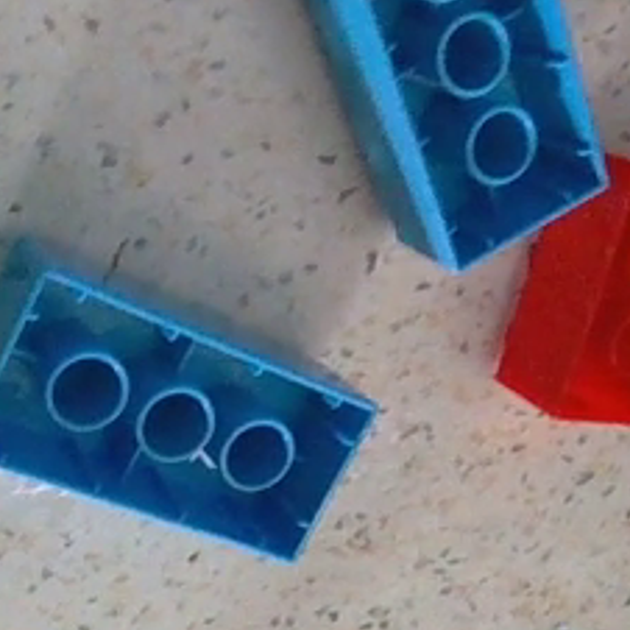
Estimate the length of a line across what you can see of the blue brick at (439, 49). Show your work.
Physical size: about 3.7 cm
Edge pixels: (339, 85), (562, 6)
Apparent size = sqrt((562 - 339)^2 + (85 - 6)^2) = 237 px
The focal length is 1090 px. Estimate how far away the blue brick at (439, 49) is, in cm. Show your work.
Depth = focal length * physical size / apparent size = 1090 * 3.7 / 237 = 17.0 cm
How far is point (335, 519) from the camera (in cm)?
21.6
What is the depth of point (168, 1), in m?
0.172
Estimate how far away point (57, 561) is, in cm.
19.8
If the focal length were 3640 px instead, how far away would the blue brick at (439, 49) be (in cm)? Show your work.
Depth = focal length * physical size / apparent size = 3640 * 3.7 / 237 = 56.8 cm
